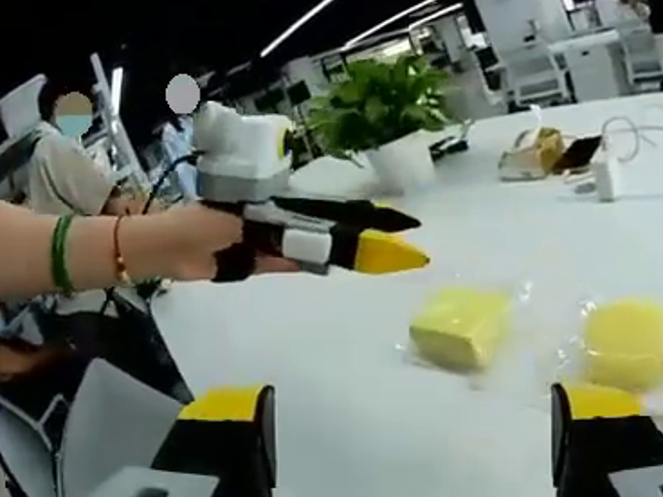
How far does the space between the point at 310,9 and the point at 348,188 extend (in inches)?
174.23

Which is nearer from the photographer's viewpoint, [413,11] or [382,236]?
[382,236]

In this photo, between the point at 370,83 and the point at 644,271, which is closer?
the point at 644,271

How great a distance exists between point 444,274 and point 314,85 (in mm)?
5292

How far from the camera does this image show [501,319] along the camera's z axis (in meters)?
0.33

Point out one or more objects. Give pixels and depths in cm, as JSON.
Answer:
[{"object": "charger", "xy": [611, 179], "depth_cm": 41.7}, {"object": "round block", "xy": [631, 341], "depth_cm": 21.3}, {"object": "square block", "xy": [460, 326], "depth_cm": 33.8}, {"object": "potted plant", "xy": [382, 103], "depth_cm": 75.4}]

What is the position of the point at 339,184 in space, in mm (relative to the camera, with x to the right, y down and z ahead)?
(25, -218, 1291)

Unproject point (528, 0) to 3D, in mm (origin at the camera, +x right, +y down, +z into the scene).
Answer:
(2476, -3337, 3764)

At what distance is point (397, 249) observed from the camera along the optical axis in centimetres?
25.2

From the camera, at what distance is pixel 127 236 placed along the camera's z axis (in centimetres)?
27.8

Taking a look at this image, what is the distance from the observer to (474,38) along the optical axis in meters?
4.65

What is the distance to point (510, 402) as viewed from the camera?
27.9 centimetres

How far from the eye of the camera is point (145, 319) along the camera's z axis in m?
1.18

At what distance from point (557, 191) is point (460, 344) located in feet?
1.22

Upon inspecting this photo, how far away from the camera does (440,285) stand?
0.49 metres

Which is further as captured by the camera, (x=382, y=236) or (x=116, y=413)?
(x=116, y=413)

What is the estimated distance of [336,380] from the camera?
42.5 centimetres

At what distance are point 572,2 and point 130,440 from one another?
6324 mm
